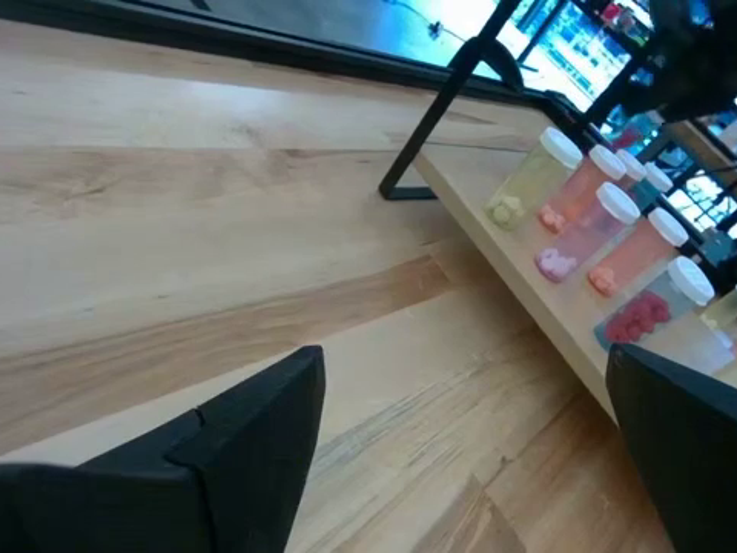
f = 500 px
* **the surface at x=504, y=453 / the surface at x=91, y=122 distance:** 0.260 metres
* **farther-by the surface at x=504, y=453 vs the surface at x=685, y=406:** 0.169 metres
* **the surface at x=495, y=205 range from camera:** 0.301 metres
* **depth at the surface at x=191, y=89:** 0.311 metres
* **distance the surface at x=685, y=406 to the surface at x=495, y=205:** 0.237 metres
* **farther from camera (the surface at x=320, y=369 vs the surface at x=209, y=257):** The surface at x=209, y=257
